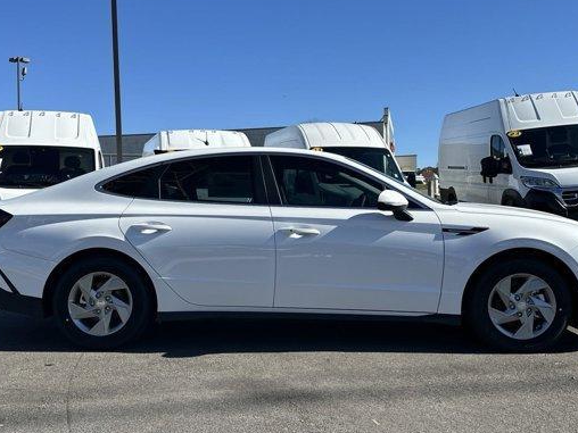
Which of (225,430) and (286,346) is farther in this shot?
(286,346)

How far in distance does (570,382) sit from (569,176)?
754cm

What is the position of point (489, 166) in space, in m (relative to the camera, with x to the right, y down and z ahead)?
(3.85, -0.96, 12.47)

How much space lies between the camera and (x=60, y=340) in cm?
548

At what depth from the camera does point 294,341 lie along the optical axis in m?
5.41

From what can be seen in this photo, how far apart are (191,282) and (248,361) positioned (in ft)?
2.51

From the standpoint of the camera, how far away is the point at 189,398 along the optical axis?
162 inches

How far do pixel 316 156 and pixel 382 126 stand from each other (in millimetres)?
21290

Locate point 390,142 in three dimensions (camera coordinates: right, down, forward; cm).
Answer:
(363, -264, 2314)

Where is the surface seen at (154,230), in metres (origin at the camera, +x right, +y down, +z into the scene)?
(-1.05, 0.11, 5.05)

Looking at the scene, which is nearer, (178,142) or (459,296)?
(459,296)

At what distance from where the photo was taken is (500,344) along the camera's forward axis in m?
4.99

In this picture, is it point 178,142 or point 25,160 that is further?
point 178,142

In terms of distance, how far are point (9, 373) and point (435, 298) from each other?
3180mm

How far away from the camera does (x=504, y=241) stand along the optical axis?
4.93 m

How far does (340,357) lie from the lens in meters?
4.95

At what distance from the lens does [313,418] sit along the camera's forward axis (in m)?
3.79

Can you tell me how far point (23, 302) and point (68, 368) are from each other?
77 centimetres

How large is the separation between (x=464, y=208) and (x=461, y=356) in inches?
45.4

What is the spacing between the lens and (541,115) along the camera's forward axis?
12146mm

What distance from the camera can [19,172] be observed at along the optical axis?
1040cm

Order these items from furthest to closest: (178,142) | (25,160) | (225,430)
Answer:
(178,142) > (25,160) > (225,430)

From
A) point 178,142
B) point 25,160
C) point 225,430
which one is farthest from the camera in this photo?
point 178,142
